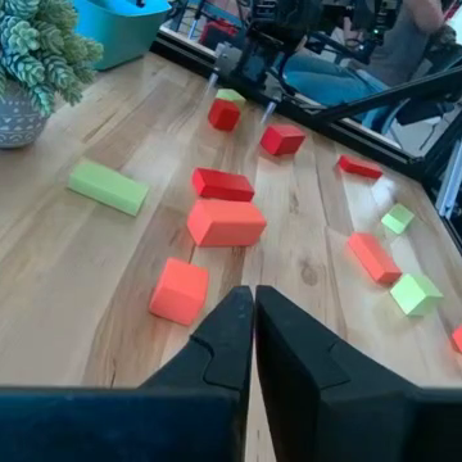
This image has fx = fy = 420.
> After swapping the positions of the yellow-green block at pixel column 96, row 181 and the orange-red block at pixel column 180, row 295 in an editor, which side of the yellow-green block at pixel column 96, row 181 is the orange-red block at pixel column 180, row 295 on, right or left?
left
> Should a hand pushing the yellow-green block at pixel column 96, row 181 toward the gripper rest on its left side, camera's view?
yes
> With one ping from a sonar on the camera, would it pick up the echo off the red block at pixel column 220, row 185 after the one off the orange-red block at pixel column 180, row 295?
yes
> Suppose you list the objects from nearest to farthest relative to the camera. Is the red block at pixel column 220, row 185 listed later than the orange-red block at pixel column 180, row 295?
yes
